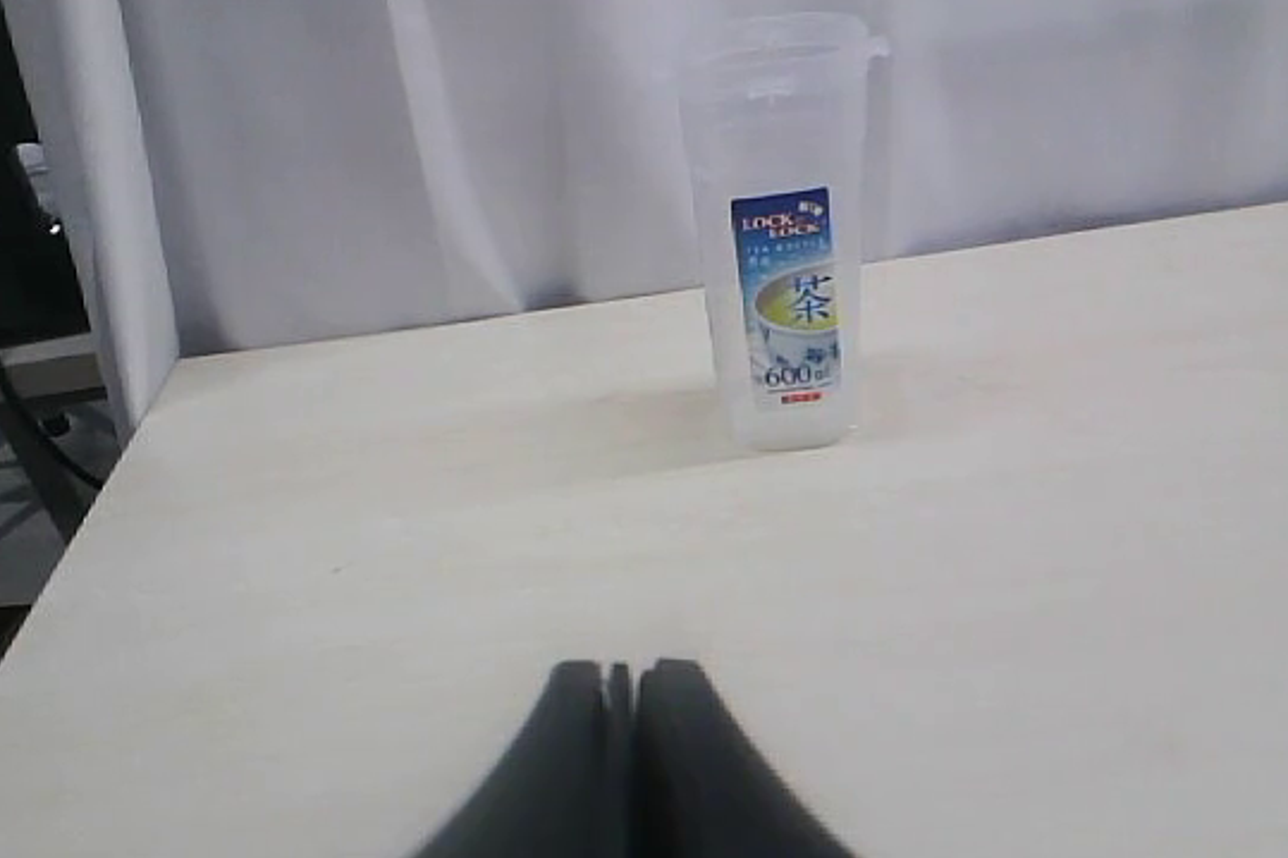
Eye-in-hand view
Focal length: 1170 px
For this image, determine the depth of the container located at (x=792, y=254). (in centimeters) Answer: Approximately 47.1 cm.
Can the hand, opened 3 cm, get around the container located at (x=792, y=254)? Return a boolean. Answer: False
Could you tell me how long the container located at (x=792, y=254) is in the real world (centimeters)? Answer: Approximately 18.2 cm.
